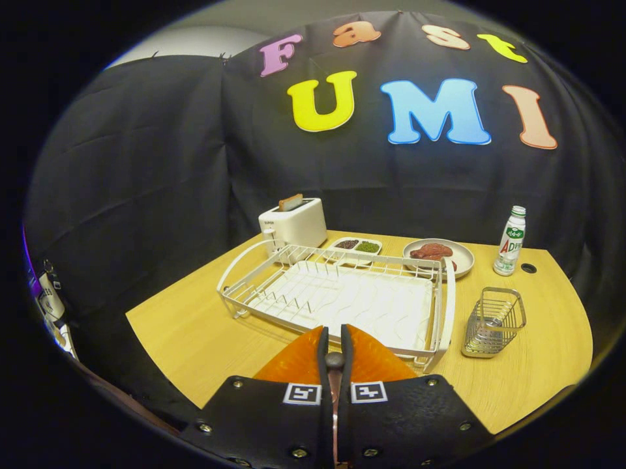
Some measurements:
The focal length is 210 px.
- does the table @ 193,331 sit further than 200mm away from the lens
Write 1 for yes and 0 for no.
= 1
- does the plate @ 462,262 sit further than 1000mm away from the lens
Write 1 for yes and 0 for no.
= 0
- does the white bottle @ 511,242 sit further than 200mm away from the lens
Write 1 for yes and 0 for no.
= 1
